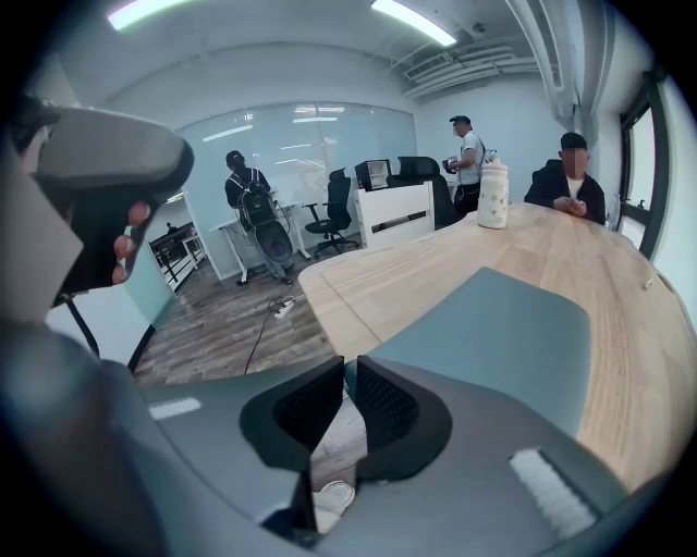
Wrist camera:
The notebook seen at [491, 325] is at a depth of 113 mm.
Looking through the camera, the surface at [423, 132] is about 2685 mm away.
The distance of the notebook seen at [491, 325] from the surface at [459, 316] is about 31 mm.
